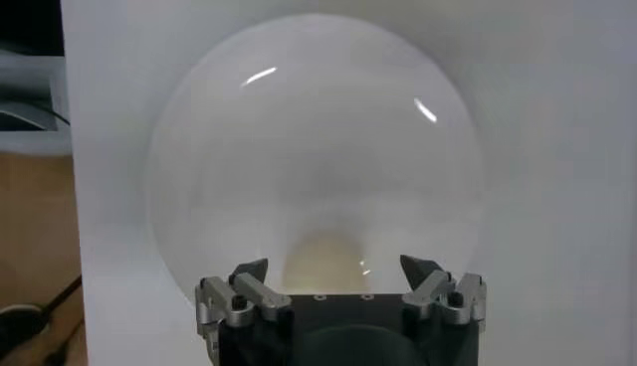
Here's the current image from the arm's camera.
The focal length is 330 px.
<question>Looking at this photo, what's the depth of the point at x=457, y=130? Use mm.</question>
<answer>314</answer>
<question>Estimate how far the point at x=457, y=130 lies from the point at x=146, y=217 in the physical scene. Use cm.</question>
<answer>30.8</answer>
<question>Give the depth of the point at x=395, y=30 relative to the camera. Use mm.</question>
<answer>322</answer>
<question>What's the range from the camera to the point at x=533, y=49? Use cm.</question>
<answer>33.6</answer>
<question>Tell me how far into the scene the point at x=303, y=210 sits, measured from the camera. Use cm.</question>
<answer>31.9</answer>
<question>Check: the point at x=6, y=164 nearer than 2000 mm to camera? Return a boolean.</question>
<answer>true</answer>
